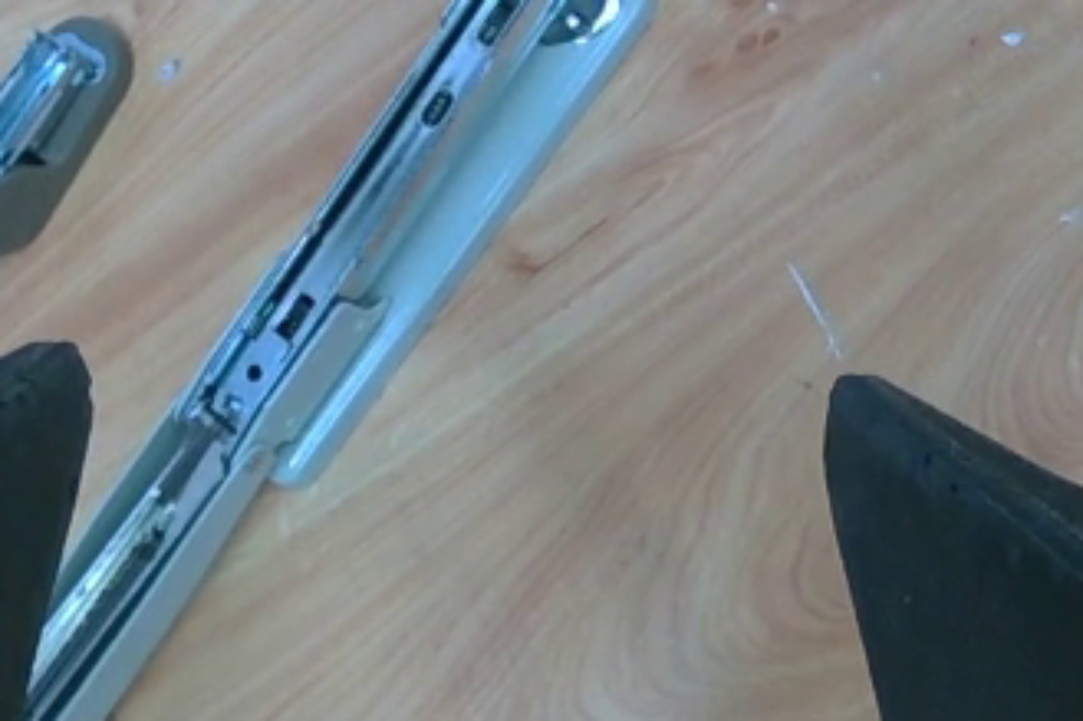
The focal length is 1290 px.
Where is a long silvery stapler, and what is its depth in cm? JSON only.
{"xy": [554, 1], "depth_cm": 29.1}
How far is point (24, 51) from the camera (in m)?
0.33
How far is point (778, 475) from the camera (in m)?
0.27
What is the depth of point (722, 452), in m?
0.28
